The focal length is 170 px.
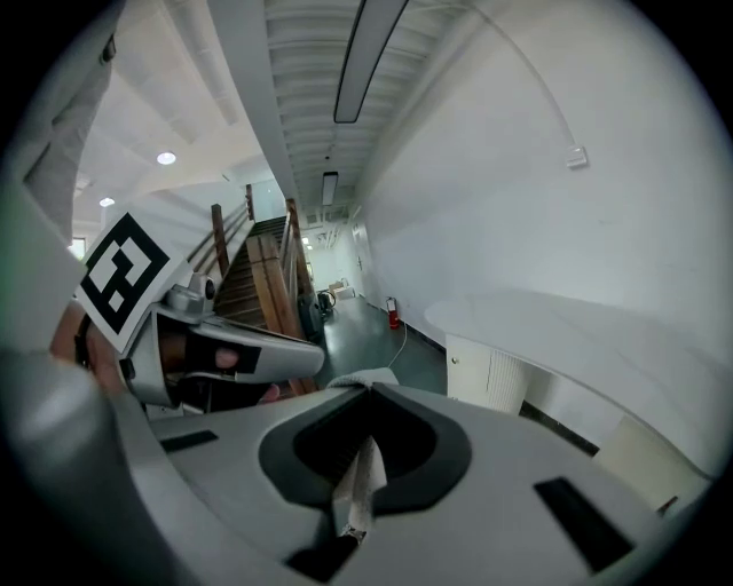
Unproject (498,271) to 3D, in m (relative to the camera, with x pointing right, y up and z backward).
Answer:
(0.742, 0.145, -0.852)

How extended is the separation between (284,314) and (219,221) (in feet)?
9.602

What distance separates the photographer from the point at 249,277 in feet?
7.959

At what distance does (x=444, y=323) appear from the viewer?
1.937 feet

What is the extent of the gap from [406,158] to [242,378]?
6.292ft

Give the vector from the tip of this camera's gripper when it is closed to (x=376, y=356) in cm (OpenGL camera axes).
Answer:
(8.2, -60.4, -173.7)

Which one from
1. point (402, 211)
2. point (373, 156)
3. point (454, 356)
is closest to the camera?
point (454, 356)

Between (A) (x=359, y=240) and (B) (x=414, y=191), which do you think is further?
(A) (x=359, y=240)

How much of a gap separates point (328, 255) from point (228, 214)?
2591mm

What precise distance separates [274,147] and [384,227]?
5.310 ft

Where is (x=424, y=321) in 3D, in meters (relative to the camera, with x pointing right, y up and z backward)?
(0.593, -0.261, -1.808)

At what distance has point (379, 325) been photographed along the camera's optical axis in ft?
8.703

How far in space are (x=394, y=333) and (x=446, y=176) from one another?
1.860 m

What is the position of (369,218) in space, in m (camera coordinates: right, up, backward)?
(0.000, 1.312, -2.718)

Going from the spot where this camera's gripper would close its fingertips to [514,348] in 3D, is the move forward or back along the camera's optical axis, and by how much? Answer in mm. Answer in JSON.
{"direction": "forward", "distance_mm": 246}

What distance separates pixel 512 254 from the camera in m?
0.743

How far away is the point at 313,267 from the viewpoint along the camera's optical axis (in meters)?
4.534

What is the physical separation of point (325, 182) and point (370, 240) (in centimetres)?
118.8

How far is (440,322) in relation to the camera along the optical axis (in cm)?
60.3

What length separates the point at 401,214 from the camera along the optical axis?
1.745 metres

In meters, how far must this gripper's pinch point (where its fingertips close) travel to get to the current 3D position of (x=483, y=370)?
0.636

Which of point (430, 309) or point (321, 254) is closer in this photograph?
point (430, 309)

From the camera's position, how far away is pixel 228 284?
231.9 centimetres

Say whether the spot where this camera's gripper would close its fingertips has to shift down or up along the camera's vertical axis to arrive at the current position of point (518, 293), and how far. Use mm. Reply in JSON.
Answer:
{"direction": "up", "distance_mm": 70}

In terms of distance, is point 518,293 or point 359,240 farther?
point 359,240

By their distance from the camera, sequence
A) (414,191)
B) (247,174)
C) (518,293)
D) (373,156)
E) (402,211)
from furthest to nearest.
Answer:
(247,174)
(373,156)
(402,211)
(414,191)
(518,293)

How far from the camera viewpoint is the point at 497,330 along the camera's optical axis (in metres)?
0.456
